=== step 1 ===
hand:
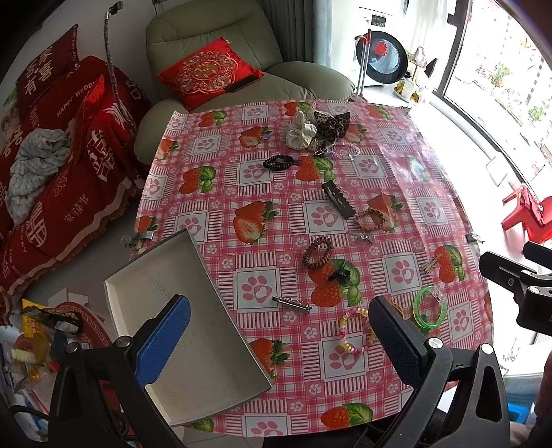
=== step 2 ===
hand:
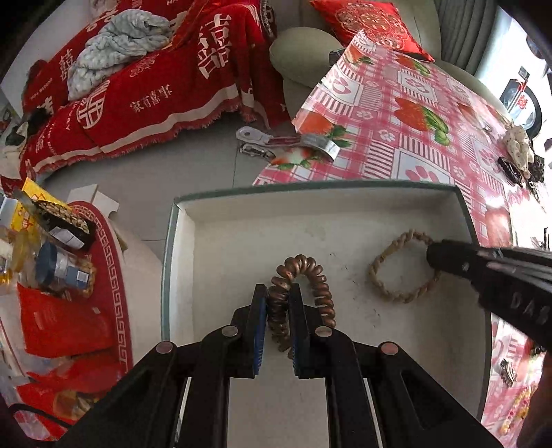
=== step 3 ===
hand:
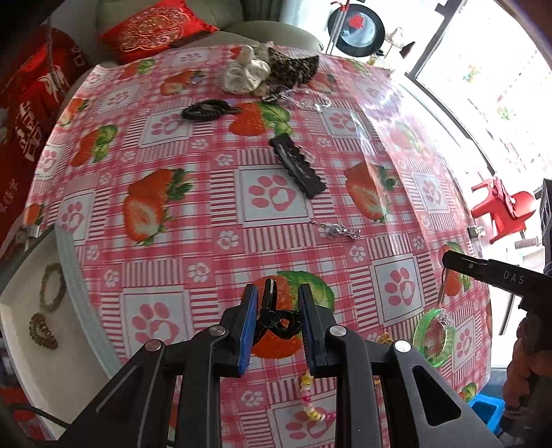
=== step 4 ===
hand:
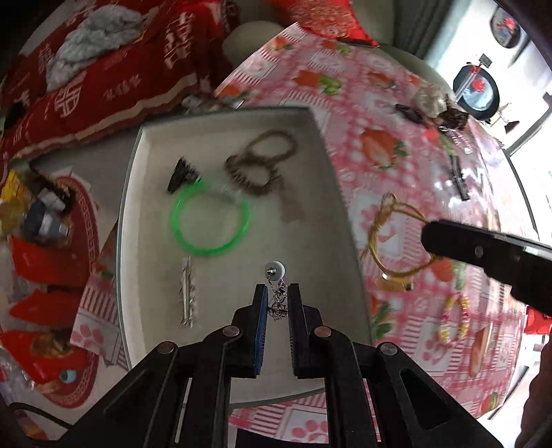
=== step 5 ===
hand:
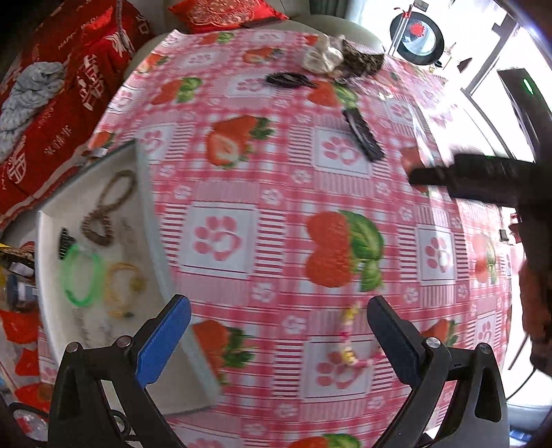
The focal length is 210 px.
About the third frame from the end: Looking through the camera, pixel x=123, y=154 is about 0.21 meters away.
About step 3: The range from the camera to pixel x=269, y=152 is 0.24 meters.
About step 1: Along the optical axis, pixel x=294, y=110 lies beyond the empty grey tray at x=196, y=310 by 0.22 meters.
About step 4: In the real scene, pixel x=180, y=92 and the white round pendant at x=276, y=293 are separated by 1.01 meters, point to point.
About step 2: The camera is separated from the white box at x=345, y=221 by 0.14 meters.
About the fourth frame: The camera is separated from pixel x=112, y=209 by 0.76 meters.
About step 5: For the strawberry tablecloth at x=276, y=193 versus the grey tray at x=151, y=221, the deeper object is the strawberry tablecloth.
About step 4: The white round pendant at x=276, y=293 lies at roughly 0.13 meters from the camera.
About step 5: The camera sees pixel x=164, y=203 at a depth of 0.21 meters.
